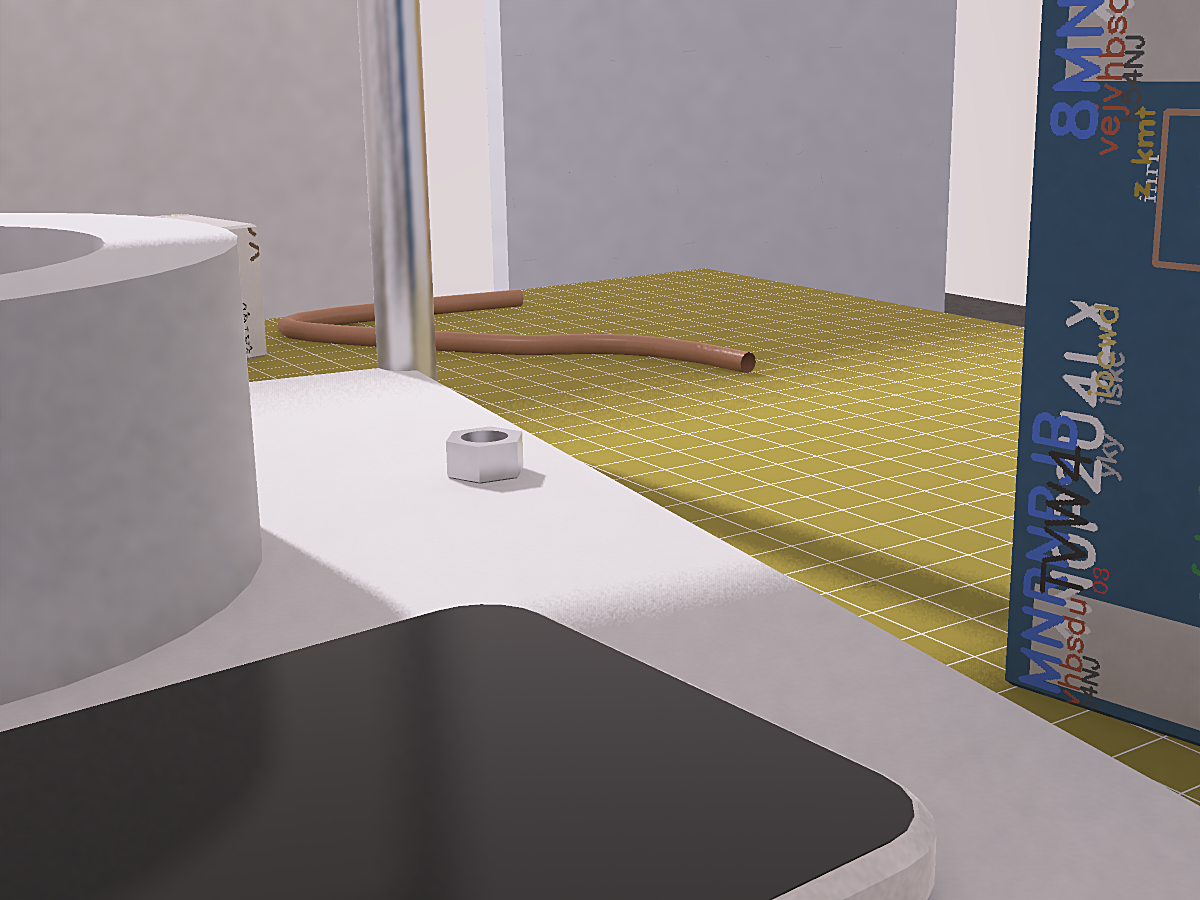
Work out how far point (x=1016, y=787) is from the camera's viewpoint.
A. 18.6 inches
B. 32.2 inches
C. 10.7 inches
D. 6.2 inches
Answer:
D.
At what distance from the camera does the nut at (x=484, y=454) appear?
A. 10.6 inches
B. 40.6 inches
C. 79.5 inches
D. 20.7 inches
Answer:
A.
Which is further into the scene, point (x=891, y=642) or point (x=671, y=737)?
A. point (x=671, y=737)
B. point (x=891, y=642)
Answer:
B.
For my depth test, please say which of point (x=657, y=97) and point (x=1062, y=651) is the farther object.
A. point (x=657, y=97)
B. point (x=1062, y=651)
Answer:
A.
I want to know how far the nut at (x=484, y=454) is from point (x=779, y=598).
A. 3.0 inches
B. 24.0 inches
C. 5.9 inches
D. 11.9 inches
Answer:
A.
the depth at point (x=1171, y=677)?
A. 13.5 inches
B. 7.8 inches
Answer:
B.
Estimate the distance from the camera to point (x=779, y=598).
A. 1.9 inches
B. 17.3 inches
C. 4.0 inches
D. 8.3 inches
Answer:
D.
